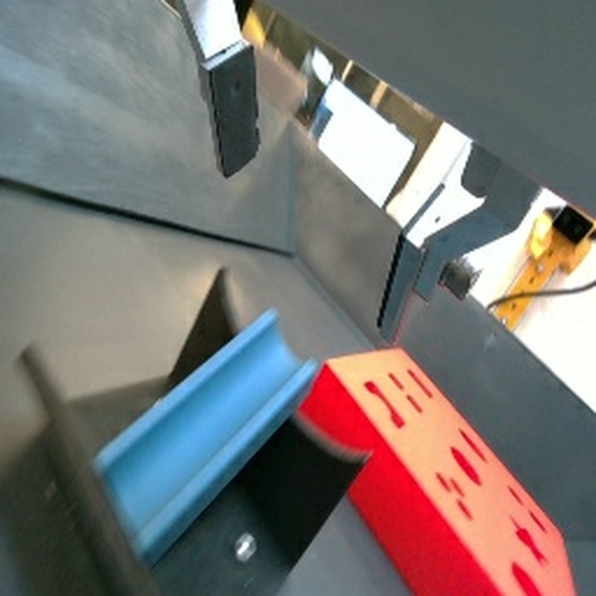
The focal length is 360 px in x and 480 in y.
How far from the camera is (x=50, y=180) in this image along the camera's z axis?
29.7 centimetres

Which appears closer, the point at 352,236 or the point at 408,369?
the point at 408,369

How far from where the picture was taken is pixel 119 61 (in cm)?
36.9

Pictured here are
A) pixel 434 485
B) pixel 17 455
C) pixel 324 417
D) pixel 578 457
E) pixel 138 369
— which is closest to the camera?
pixel 17 455

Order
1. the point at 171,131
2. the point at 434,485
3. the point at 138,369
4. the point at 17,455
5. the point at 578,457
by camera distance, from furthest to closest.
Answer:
1. the point at 578,457
2. the point at 171,131
3. the point at 434,485
4. the point at 138,369
5. the point at 17,455

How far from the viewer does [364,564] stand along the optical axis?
0.818 feet

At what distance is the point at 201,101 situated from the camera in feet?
1.562

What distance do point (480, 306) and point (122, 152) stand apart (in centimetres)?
51.3

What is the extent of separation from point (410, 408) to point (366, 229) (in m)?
0.326

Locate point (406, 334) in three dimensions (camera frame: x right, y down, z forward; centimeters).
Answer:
(18.7, 4.4, 59.0)

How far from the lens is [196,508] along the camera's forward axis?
0.515 ft

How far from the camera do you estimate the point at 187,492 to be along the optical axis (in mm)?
150

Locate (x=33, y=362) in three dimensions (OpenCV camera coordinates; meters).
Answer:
(-0.106, 0.020, 0.148)

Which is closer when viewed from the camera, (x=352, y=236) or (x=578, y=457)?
(x=578, y=457)

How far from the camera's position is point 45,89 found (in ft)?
0.989

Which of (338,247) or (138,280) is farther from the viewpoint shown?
(338,247)

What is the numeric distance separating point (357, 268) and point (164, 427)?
1.654ft

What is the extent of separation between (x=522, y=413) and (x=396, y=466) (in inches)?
13.81

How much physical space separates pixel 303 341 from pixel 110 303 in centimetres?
23.3

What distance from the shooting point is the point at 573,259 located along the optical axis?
54.9 cm

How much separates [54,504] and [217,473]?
71 mm

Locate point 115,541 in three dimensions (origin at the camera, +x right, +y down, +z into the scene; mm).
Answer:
(-60, 62, 123)

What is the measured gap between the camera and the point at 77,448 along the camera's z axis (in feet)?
0.445
